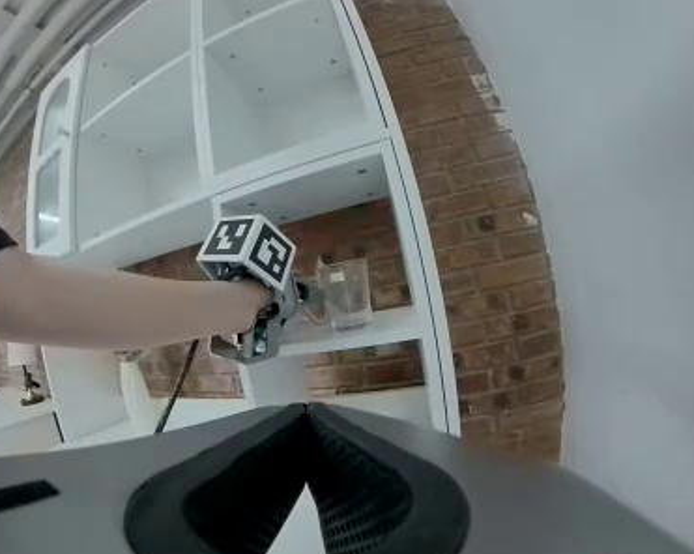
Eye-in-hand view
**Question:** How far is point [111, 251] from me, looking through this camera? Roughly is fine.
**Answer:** 55 centimetres

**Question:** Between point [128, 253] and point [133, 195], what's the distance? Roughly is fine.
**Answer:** 18 centimetres

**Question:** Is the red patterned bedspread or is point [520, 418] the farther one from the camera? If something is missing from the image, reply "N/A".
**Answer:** N/A

